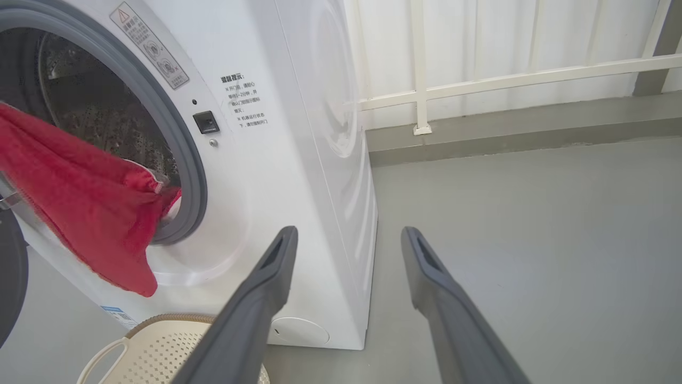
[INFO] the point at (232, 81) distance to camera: 21.2 cm.
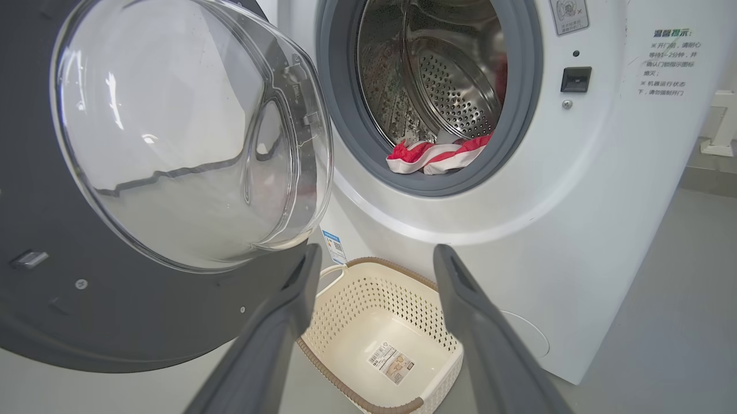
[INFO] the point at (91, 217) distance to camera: 18.6 cm.
